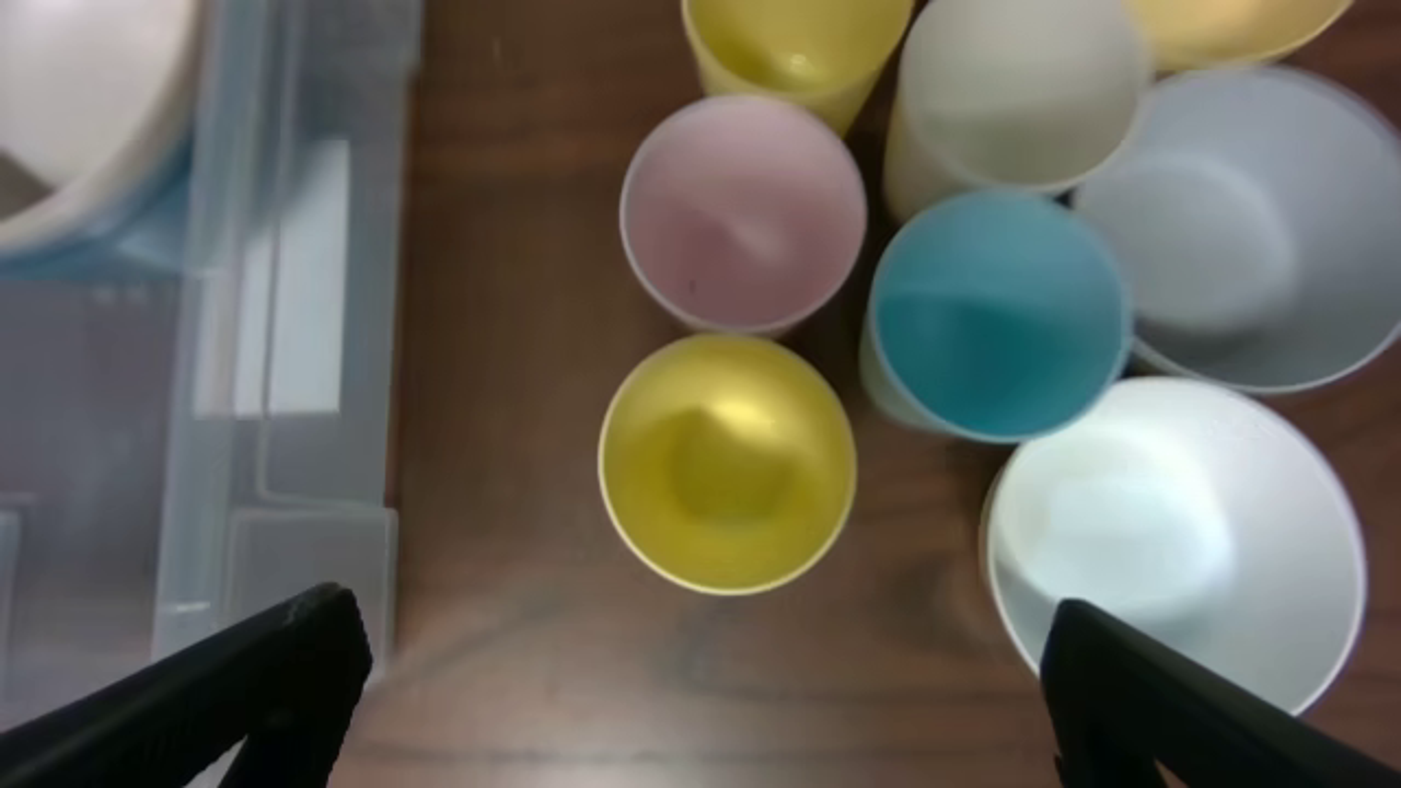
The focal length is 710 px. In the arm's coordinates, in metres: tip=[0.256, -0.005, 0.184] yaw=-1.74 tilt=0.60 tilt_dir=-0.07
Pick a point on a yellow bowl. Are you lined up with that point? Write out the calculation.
Yellow bowl: at (727, 447)
Spot straight below the gripper: (721, 575)
Offset right in the picture ≈ 0.001 m
Offset up in the picture ≈ 0.044 m
Picture right, in the arm's axes = (cos(yaw), sin(yaw)) = (cos(-1.74), sin(-1.74)) = (-0.168, -0.986)
Picture up, in the arm's axes = (-sin(yaw), cos(yaw)) = (0.986, -0.168)
Move = offset right · picture right + offset up · picture up = 0.001 · (-0.168, -0.986) + 0.044 · (0.986, -0.168) = (0.043, -0.008) m
New position = tip + move = (0.256, -0.005) + (0.043, -0.008) = (0.299, -0.013) m
Length of the move = √(0.043² + (-0.008)²) = 0.044 m
Lined up (within 0.02 m)? 0.044 ≥ 0.02, so no
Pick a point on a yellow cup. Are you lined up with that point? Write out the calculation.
Yellow cup: at (795, 51)
Spot straight below the gripper: (721, 575)
Offset right in the picture ≈ 0.030 m
Offset up in the picture ≈ 0.215 m
Picture right, in the arm's axes = (cos(yaw), sin(yaw)) = (cos(-1.74), sin(-1.74)) = (-0.168, -0.986)
Picture up, in the arm's axes = (-sin(yaw), cos(yaw)) = (0.986, -0.168)
Move = offset right · picture right + offset up · picture up = 0.030 · (-0.168, -0.986) + 0.215 · (0.986, -0.168) = (0.207, -0.066) m
New position = tip + move = (0.256, -0.005) + (0.207, -0.066) = (0.463, -0.071) m
Length of the move = √(0.207² + (-0.066)²) = 0.217 m
Lined up (within 0.02 m)? 0.217 ≥ 0.02, so no
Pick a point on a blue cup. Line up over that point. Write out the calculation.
Blue cup: at (999, 316)
Spot straight below the gripper: (721, 575)
Offset right in the picture ≈ 0.107 m
Offset up in the picture ≈ 0.094 m
Picture right, in the arm's axes = (cos(yaw), sin(yaw)) = (cos(-1.74), sin(-1.74)) = (-0.168, -0.986)
Picture up, in the arm's axes = (-sin(yaw), cos(yaw)) = (0.986, -0.168)
Move = offset right · picture right + offset up · picture up = 0.107 · (-0.168, -0.986) + 0.094 · (0.986, -0.168) = (0.075, -0.121) m
New position = tip + move = (0.256, -0.005) + (0.075, -0.121) = (0.331, -0.126) m
Length of the move = √(0.075² + (-0.121)²) = 0.142 m
Lined up already (within 0.02 m)? 0.142 ≥ 0.02, so no
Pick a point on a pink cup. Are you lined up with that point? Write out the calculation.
Pink cup: at (740, 189)
Spot straight below the gripper: (721, 575)
Offset right in the picture ≈ 0.006 m
Offset up in the picture ≈ 0.142 m
Picture right, in the arm's axes = (cos(yaw), sin(yaw)) = (cos(-1.74), sin(-1.74)) = (-0.168, -0.986)
Picture up, in the arm's axes = (-sin(yaw), cos(yaw)) = (0.986, -0.168)
Move = offset right · picture right + offset up · picture up = 0.006 · (-0.168, -0.986) + 0.142 · (0.986, -0.168) = (0.139, -0.030) m
New position = tip + move = (0.256, -0.005) + (0.139, -0.030) = (0.395, -0.035) m
Length of the move = √(0.139² + (-0.030)²) = 0.142 m
Lined up (within 0.02 m)? 0.142 ≥ 0.02, so no
